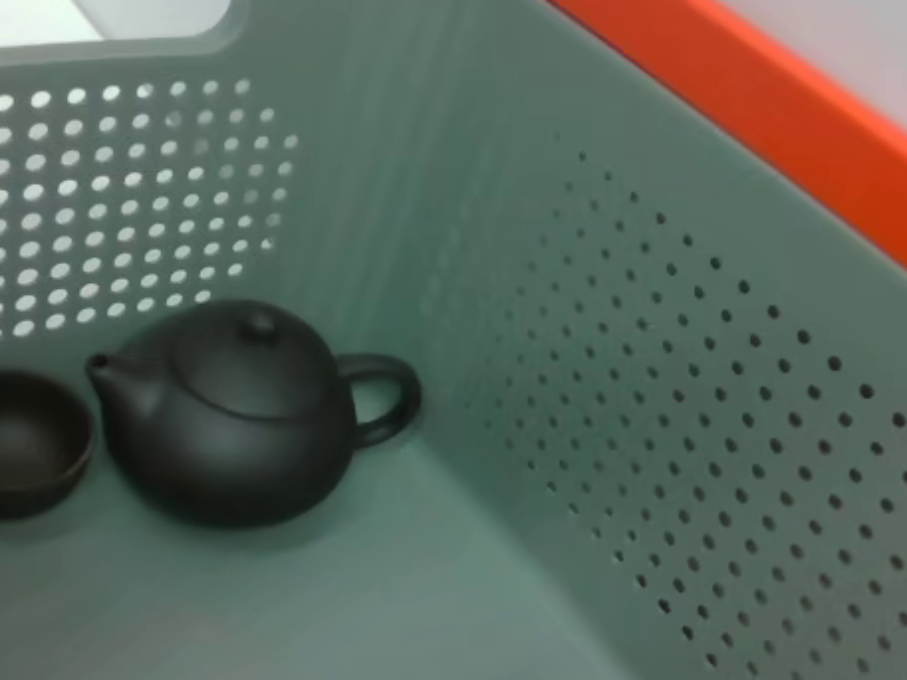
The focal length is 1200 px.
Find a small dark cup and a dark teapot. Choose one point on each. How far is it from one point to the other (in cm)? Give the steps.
Small dark cup: pixel (6, 435), depth: about 36.7 cm
Dark teapot: pixel (235, 429), depth: about 35.2 cm
Gap across the image: about 7.1 cm
Depth gap = 36.7 - 35.2 = 1.5 cm
Straight-line distance = sqrt(gap across the image^2 + depth gap^2) = sqrt(7.1^2 + 1.5^2) = 7.3 cm
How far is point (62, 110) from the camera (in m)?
0.328
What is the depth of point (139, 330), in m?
0.394
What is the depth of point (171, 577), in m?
0.359
